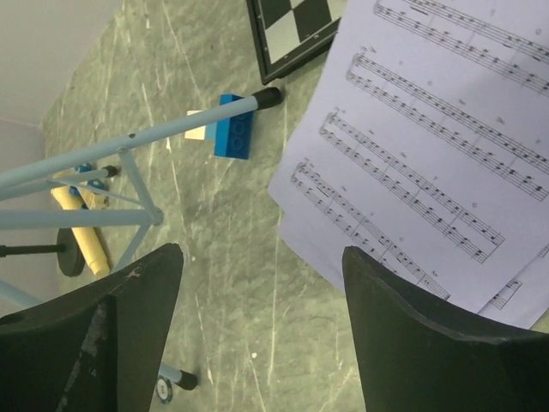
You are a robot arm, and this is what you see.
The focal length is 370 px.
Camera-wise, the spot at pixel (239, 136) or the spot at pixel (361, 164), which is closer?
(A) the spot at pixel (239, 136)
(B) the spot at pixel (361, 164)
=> (B) the spot at pixel (361, 164)
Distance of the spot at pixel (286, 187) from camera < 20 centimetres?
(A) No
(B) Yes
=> (A) No
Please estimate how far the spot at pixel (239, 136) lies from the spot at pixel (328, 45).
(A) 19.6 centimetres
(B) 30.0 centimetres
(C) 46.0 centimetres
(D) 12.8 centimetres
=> (D) 12.8 centimetres
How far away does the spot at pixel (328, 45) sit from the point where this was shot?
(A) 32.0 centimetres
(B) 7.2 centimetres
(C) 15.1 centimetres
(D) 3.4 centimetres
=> (A) 32.0 centimetres
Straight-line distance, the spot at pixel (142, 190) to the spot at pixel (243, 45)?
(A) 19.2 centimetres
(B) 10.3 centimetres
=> (A) 19.2 centimetres
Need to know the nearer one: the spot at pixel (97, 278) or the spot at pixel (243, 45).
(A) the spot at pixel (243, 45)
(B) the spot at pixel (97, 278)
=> (A) the spot at pixel (243, 45)
